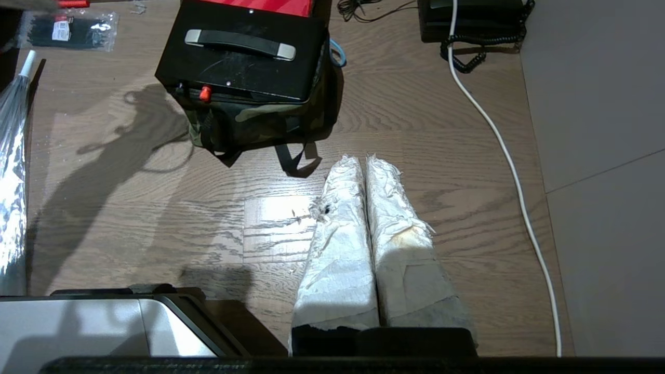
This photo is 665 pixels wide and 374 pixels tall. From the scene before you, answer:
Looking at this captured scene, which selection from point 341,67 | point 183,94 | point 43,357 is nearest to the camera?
point 43,357

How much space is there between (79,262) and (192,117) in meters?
0.373

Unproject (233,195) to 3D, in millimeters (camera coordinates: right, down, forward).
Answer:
(-210, 17, 685)

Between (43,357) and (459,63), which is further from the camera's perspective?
(459,63)

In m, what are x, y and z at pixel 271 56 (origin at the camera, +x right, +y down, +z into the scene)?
(-0.112, -0.227, 0.579)

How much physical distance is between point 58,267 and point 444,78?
2.952 feet

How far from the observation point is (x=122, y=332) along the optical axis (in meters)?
0.381

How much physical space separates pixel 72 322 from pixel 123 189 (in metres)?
0.373

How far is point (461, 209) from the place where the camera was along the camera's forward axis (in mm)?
664

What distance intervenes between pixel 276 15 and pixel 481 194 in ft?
1.704

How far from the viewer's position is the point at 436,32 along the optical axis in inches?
28.54

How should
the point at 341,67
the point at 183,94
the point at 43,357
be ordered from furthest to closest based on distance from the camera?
the point at 341,67
the point at 183,94
the point at 43,357

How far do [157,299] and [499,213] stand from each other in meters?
0.607

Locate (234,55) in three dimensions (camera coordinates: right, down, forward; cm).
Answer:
(-17.9, -23.1, 58.3)

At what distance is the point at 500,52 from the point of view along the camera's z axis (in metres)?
0.734

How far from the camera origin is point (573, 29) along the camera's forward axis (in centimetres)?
56.2

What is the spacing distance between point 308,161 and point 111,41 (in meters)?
0.567

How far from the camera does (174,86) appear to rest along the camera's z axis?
1.976 ft

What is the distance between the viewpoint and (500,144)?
0.685m

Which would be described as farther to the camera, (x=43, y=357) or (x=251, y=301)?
(x=251, y=301)

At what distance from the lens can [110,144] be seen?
0.720m

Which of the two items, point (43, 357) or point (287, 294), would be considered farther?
point (287, 294)

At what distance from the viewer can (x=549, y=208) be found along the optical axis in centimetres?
66.1
